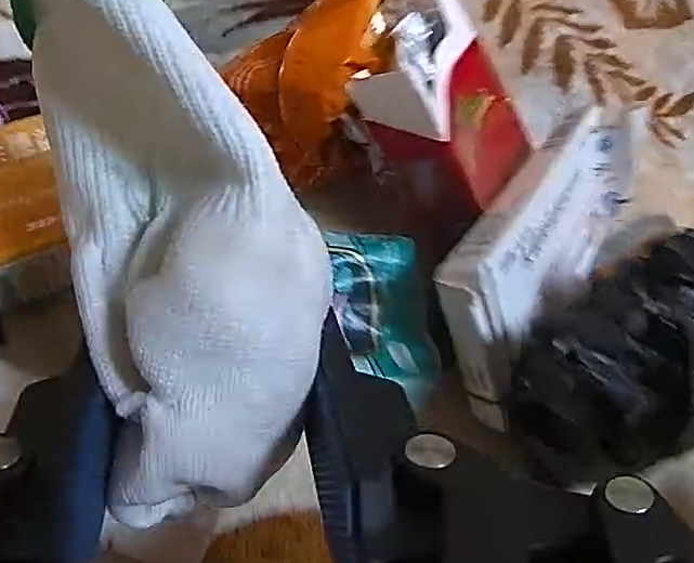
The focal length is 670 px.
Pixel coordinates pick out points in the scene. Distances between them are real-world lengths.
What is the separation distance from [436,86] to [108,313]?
0.406ft

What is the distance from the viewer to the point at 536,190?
188mm

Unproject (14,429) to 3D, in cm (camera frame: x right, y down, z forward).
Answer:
(-4.3, 2.2, 8.1)

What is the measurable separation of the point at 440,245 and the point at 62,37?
139 mm

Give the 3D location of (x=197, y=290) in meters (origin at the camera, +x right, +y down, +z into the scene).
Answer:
(-0.020, 0.001, 0.088)

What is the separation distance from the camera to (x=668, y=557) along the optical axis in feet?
0.225

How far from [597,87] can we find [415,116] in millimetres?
202

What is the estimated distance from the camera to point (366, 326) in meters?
0.181

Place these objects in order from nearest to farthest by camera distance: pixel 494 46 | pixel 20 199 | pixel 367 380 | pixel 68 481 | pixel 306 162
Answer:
pixel 68 481, pixel 367 380, pixel 20 199, pixel 306 162, pixel 494 46

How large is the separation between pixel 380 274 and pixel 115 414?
0.360 feet

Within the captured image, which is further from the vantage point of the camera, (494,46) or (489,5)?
(489,5)

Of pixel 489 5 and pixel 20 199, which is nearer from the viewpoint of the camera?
pixel 20 199

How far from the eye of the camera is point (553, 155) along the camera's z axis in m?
0.206

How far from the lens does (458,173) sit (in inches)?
7.37

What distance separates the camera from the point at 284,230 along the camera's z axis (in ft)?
0.308

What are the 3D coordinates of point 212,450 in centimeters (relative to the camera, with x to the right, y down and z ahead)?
(-1.8, 2.4, 9.0)

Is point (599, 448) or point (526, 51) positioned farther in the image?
point (526, 51)

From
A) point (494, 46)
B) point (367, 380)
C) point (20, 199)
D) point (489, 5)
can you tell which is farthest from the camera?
point (489, 5)

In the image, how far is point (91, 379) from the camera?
0.299ft

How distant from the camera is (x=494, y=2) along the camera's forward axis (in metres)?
0.355

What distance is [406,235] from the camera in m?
0.207

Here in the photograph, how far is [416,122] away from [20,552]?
0.144 meters

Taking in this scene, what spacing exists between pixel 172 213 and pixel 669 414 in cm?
11.9
